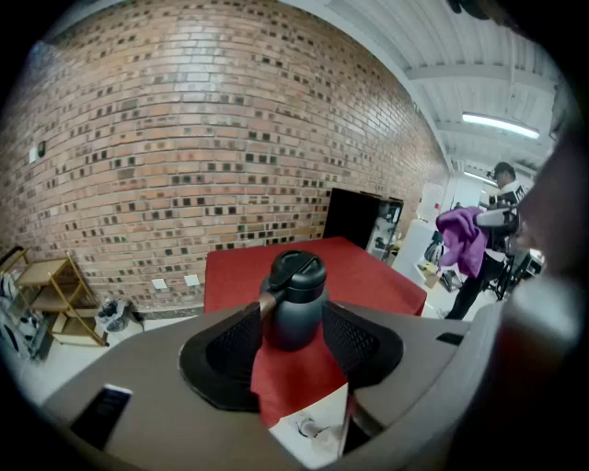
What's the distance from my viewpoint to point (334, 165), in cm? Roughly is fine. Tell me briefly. Point (334, 165) is at a depth of 96 cm.
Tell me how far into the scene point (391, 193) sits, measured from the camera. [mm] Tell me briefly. The z-distance from the camera to point (391, 193) is 1493 mm.
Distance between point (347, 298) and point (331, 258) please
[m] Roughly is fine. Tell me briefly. Measured point to point, point (347, 298) and point (331, 258) are 0.25 m apart.
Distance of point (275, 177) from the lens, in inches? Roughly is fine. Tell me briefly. Looking through the camera, point (275, 177) is about 32 in away.
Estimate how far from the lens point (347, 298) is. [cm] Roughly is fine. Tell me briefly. In camera coordinates, point (347, 298) has a depth of 42 cm.
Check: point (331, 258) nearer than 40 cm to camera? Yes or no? no
